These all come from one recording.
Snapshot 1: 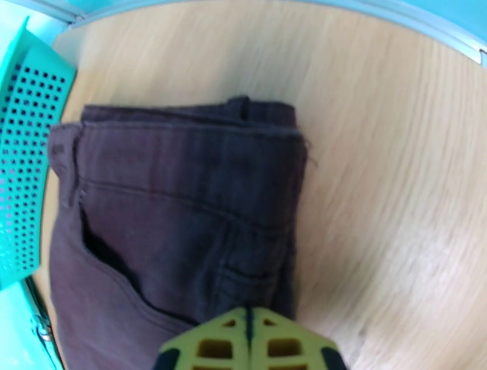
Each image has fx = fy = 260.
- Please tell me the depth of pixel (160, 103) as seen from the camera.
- 15.2 cm
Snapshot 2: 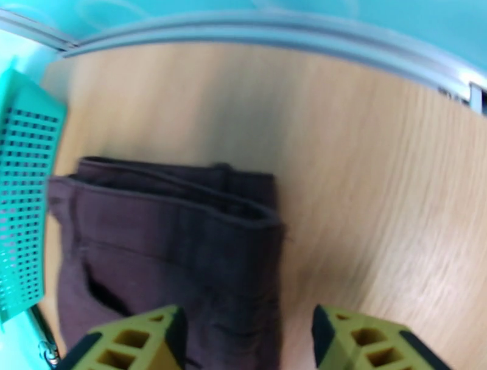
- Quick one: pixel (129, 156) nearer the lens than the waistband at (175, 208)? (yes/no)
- no
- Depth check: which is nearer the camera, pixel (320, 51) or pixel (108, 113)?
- pixel (320, 51)
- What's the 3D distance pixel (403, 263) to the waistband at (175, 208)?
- 10.7 cm
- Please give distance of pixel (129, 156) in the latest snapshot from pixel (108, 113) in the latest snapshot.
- 5.8 cm
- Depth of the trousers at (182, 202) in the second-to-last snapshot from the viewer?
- 10.8 cm
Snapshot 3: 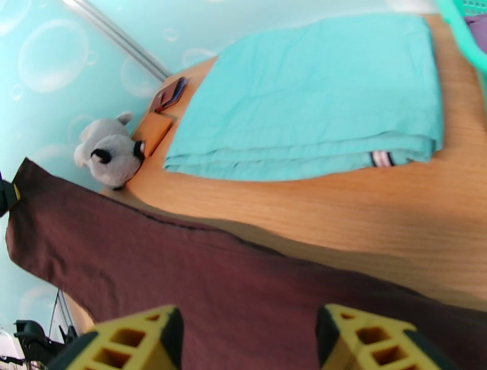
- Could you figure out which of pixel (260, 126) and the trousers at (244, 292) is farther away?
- pixel (260, 126)
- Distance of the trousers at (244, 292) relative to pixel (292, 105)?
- 18.4 cm
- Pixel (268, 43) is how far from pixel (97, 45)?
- 58.1 cm
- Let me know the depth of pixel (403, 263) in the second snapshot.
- 10.0 cm
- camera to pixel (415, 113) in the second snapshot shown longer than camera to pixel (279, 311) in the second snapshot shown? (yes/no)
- no
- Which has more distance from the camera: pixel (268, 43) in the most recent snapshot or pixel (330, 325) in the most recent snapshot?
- pixel (268, 43) in the most recent snapshot
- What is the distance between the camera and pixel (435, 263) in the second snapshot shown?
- 9.3 cm
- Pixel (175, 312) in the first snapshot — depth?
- 11.3 cm
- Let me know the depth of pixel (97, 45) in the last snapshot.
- 56.3 cm
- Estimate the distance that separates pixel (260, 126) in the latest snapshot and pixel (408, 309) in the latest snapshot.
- 22.1 cm
